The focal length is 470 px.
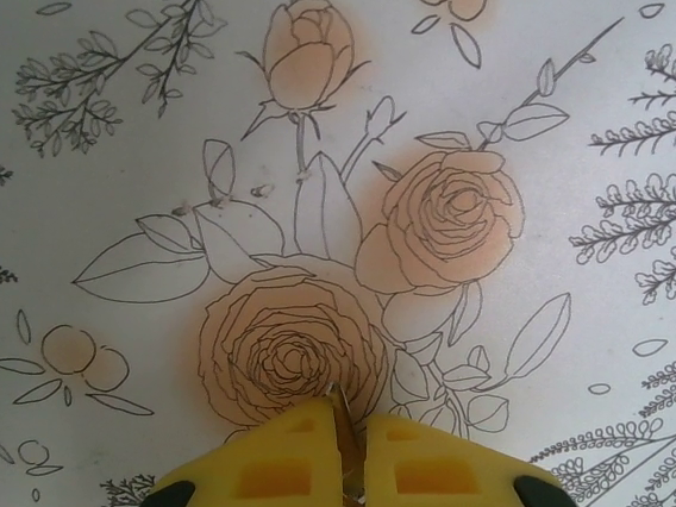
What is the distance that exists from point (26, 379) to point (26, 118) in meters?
0.050

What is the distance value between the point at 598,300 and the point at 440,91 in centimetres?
5.1

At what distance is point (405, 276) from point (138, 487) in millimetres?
71

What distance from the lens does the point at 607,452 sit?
0.316 ft

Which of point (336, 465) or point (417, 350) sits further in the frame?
point (417, 350)

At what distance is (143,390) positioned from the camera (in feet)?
0.304

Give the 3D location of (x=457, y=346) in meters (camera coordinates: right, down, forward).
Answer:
(0.024, 0.019, 0.091)

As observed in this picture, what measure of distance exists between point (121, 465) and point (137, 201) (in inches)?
2.17

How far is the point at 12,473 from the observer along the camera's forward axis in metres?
0.096

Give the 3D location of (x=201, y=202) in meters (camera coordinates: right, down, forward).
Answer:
(-0.025, -0.009, 0.086)

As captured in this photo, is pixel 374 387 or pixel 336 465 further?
pixel 374 387

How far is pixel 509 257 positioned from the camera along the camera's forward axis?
8.8 centimetres

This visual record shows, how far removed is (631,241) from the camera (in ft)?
0.288

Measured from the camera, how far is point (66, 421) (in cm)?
9.4

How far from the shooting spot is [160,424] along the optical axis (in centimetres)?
9.4

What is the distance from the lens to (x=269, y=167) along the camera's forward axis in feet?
0.277
